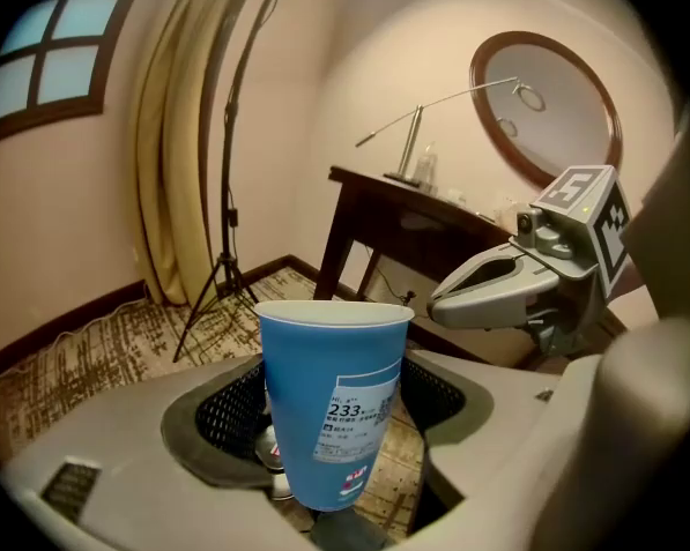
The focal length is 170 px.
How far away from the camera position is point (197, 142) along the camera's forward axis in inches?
14.27

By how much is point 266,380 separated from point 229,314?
0.86m

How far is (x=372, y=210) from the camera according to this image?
0.946 ft

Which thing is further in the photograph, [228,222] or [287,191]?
[287,191]

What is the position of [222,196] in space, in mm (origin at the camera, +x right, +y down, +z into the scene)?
(-321, -206, 371)

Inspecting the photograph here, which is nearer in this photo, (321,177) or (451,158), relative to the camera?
(451,158)

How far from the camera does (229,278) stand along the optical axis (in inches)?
20.69

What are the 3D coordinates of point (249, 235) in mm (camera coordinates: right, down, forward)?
(-508, -213, 833)

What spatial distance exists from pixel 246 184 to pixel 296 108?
1.551 feet

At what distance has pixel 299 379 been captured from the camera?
6.2 centimetres

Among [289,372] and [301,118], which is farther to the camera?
[301,118]

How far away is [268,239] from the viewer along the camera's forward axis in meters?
0.97

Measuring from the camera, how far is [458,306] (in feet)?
0.38

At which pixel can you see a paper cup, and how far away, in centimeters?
(329, 414), 6.0 centimeters

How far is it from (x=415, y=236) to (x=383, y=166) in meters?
0.63

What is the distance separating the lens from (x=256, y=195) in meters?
0.75

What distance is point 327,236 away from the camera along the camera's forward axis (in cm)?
99.5

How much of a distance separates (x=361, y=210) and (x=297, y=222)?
0.86m
